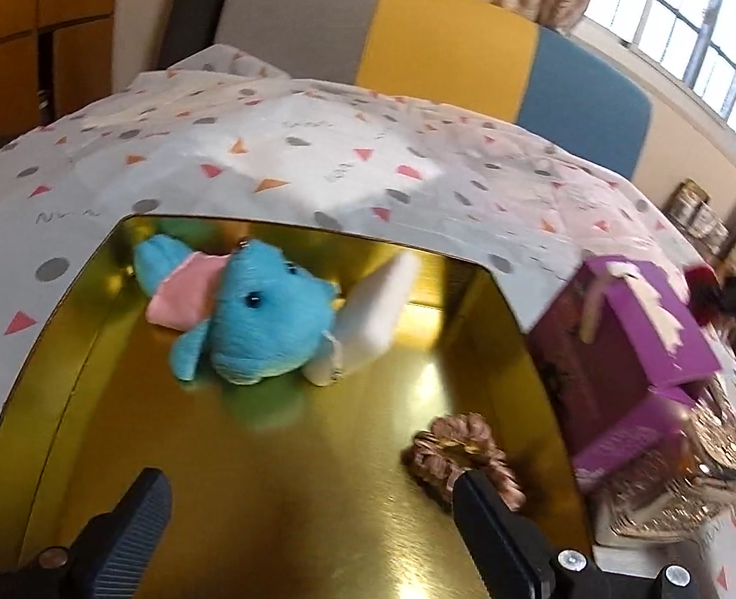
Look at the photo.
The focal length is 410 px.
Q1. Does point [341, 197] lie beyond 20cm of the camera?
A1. Yes.

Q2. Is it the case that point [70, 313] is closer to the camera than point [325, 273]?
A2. Yes.

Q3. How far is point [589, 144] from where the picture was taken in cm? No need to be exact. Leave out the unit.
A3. 91

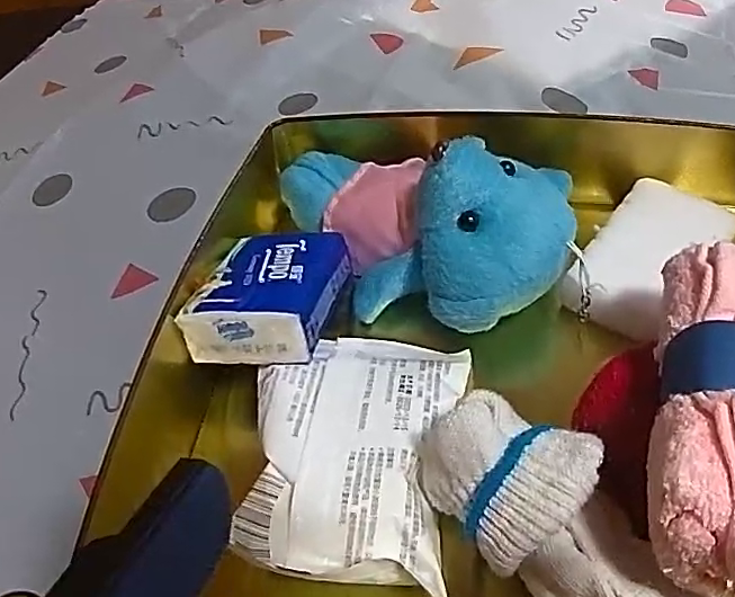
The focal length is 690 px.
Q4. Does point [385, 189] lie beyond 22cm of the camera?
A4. Yes.

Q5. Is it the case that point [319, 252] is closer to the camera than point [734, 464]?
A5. No.

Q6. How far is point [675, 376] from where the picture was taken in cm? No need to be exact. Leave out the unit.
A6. 19

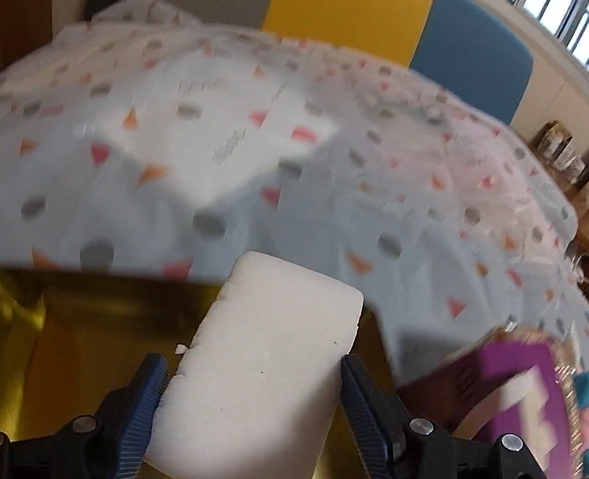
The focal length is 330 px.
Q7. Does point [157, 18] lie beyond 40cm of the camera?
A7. Yes.

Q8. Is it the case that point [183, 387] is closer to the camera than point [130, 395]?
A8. No.

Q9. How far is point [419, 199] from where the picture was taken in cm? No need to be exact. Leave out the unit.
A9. 48

